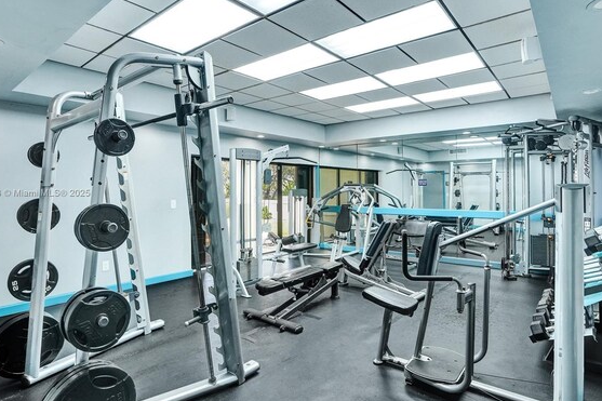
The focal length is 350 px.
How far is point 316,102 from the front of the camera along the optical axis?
5425 mm

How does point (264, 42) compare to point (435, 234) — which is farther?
point (264, 42)

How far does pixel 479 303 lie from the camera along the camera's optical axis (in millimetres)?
3975

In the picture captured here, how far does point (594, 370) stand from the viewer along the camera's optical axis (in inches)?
96.9

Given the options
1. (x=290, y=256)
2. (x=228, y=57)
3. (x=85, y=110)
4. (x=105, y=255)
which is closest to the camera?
(x=85, y=110)

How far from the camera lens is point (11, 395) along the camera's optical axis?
2227 mm

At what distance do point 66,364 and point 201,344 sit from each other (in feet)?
3.17

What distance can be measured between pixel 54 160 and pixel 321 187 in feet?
20.2

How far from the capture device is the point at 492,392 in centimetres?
217

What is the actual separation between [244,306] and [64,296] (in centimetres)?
214

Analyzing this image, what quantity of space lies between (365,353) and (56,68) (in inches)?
162

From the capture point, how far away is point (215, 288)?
2.23 metres

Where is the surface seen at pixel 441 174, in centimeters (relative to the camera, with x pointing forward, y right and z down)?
(815, 327, -61)

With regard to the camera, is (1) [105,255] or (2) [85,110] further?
(1) [105,255]

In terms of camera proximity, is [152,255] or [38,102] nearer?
[38,102]

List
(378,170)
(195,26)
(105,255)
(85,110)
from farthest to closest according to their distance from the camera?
(378,170) > (105,255) > (195,26) > (85,110)

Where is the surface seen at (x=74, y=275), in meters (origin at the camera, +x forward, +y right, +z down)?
(4.17, -2.72, 0.89)

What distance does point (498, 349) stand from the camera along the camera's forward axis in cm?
284

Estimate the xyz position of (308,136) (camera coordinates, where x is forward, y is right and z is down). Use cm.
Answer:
(699, 15, -129)

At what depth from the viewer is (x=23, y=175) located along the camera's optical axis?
3.80 metres

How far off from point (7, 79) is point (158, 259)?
288 cm

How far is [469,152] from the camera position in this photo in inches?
307

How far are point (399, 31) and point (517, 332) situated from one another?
2892 mm
